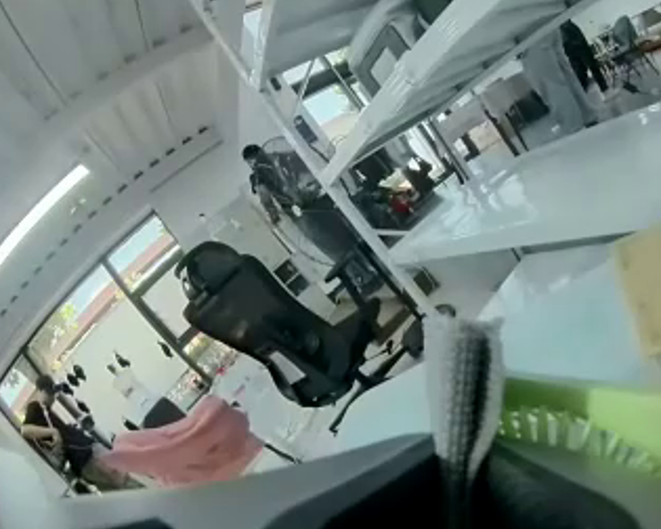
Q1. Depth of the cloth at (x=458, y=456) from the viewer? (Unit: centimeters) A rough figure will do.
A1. The cloth at (x=458, y=456) sits about 8 centimetres away.

